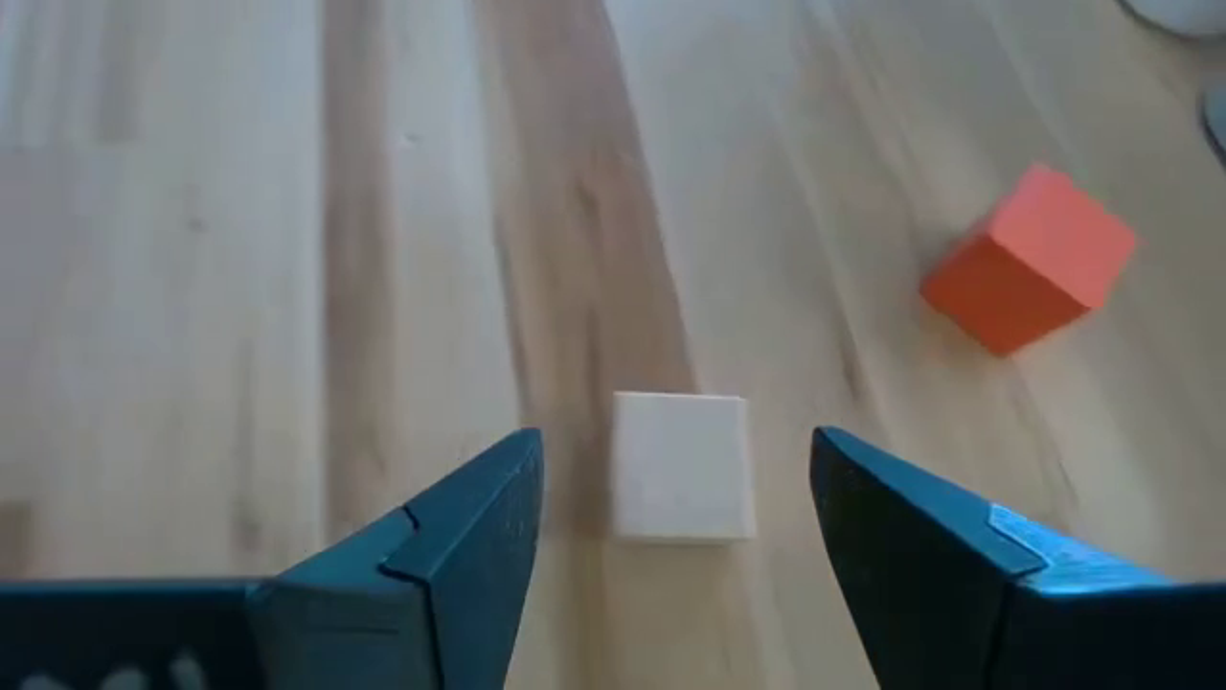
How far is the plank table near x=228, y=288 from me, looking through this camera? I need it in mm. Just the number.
150

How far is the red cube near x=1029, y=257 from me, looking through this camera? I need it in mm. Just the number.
143

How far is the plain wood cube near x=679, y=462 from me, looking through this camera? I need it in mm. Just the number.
133

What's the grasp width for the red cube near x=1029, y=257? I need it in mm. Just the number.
30

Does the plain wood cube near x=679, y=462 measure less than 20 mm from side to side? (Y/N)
N

